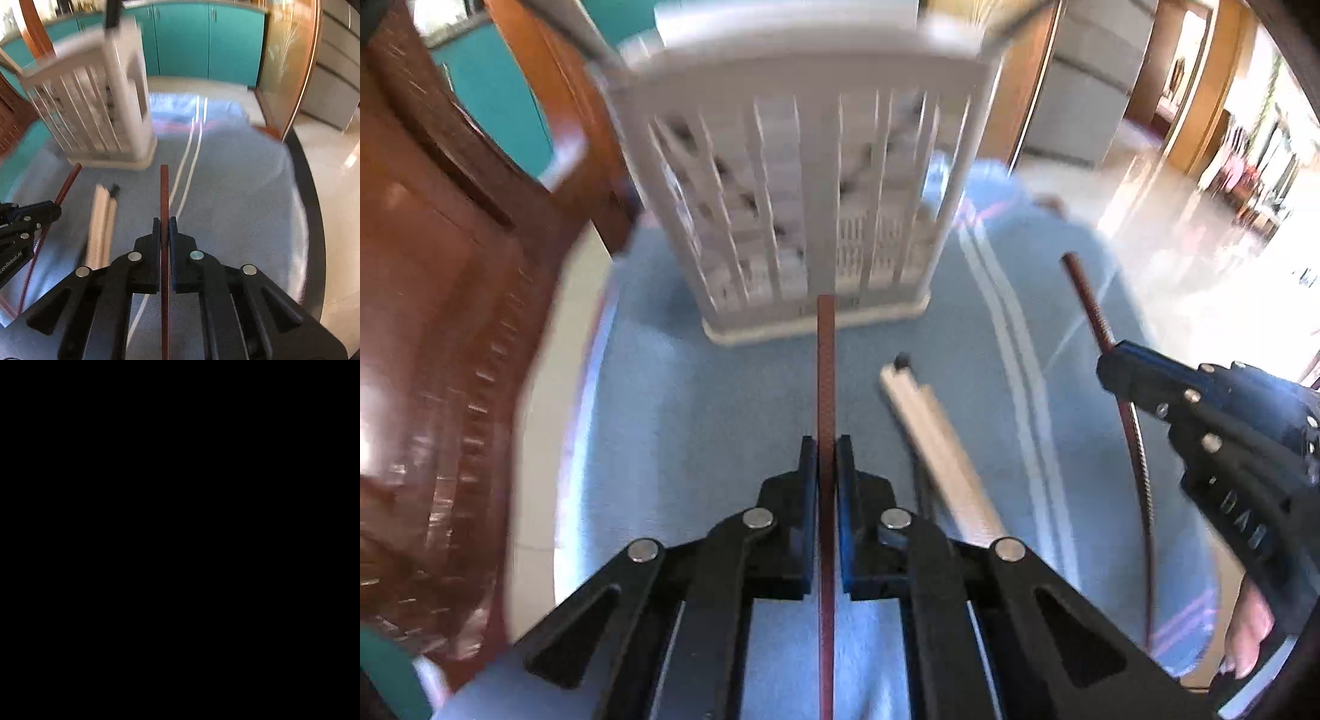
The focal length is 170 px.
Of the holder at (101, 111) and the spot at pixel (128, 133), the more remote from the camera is the spot at pixel (128, 133).
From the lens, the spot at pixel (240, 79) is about 120.3 cm away.
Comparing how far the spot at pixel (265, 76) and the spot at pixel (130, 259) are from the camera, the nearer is the spot at pixel (130, 259).
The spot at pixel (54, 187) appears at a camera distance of 19.5 cm.
